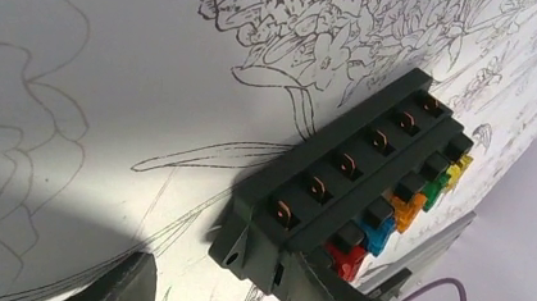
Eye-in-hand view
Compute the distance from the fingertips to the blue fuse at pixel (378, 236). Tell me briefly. Distance is 0.063 m.
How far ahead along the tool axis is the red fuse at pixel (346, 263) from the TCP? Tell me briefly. That'd be 0.007 m.
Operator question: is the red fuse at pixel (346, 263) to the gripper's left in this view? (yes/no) no
